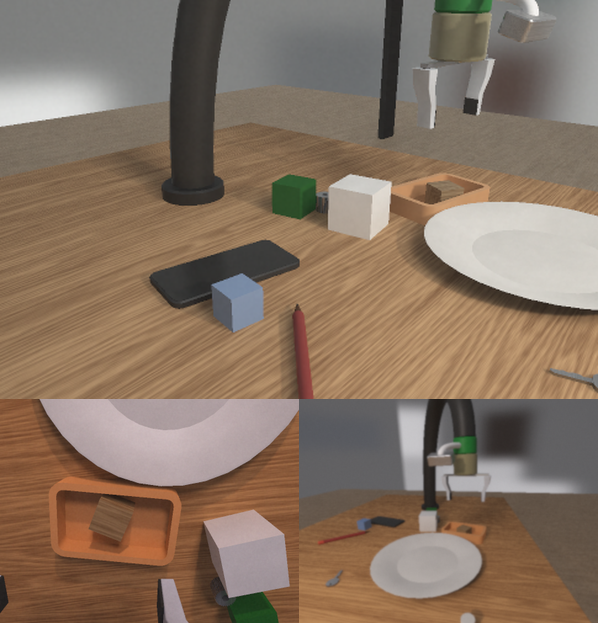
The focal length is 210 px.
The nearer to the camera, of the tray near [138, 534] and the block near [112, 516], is the block.
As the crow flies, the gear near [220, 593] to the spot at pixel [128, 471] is 18 centimetres.
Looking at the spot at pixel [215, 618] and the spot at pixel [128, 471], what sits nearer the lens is the spot at pixel [128, 471].
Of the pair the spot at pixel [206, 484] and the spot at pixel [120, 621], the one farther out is the spot at pixel [120, 621].
